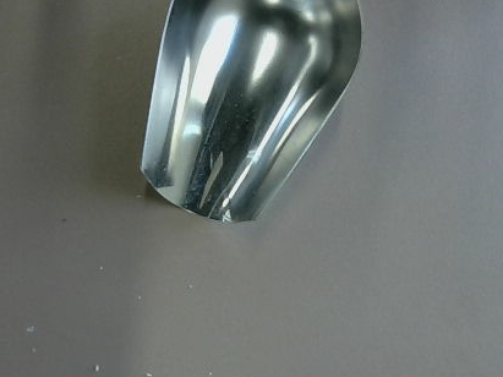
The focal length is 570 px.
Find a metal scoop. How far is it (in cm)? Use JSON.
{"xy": [250, 77], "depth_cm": 29.6}
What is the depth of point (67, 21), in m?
0.31
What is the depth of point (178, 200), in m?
0.30
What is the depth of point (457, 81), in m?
0.32
